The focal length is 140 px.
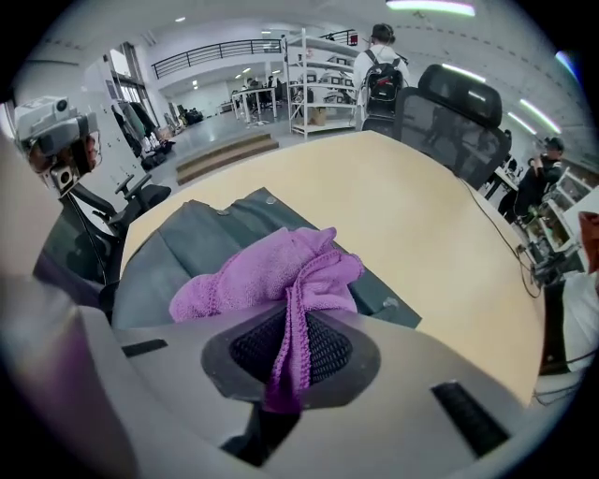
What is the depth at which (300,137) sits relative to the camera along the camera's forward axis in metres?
2.561

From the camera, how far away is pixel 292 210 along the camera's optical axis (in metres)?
0.228

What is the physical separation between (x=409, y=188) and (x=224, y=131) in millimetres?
4038

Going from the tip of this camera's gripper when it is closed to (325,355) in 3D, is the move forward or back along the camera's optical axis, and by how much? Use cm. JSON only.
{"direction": "back", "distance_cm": 3.2}

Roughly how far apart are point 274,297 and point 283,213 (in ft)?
0.465

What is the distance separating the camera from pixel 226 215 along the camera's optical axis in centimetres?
19.4

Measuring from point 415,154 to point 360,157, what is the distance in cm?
28.5

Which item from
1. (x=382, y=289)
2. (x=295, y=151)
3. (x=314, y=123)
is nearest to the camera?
(x=382, y=289)

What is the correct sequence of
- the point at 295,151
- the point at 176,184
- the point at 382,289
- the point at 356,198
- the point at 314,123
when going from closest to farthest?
1. the point at 382,289
2. the point at 356,198
3. the point at 295,151
4. the point at 176,184
5. the point at 314,123

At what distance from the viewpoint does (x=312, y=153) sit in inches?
14.66

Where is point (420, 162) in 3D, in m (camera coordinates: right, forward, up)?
(0.434, 0.366, 0.258)

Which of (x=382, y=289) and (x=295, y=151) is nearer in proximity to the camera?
(x=382, y=289)

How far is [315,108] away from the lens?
2279 millimetres

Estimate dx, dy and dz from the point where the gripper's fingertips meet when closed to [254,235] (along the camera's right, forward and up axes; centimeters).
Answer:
(-4.8, 7.4, 5.4)

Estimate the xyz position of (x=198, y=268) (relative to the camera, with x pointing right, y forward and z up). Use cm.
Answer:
(-9.9, 12.6, -3.4)

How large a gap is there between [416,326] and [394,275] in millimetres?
69

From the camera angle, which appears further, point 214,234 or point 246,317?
point 214,234

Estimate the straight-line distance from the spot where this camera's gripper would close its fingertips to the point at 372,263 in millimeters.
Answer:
127

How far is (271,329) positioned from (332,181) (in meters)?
0.286

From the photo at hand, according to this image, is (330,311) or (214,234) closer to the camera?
(330,311)

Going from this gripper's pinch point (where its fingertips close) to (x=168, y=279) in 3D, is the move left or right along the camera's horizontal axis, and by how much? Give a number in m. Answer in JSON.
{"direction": "left", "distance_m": 0.119}

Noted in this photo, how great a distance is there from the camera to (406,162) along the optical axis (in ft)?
1.169

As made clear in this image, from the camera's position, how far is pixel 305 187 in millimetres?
274

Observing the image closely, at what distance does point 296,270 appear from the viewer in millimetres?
112

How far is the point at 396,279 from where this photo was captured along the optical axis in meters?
0.157

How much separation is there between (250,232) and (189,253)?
0.078m

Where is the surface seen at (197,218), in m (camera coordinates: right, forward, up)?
(-0.142, 0.178, 0.025)
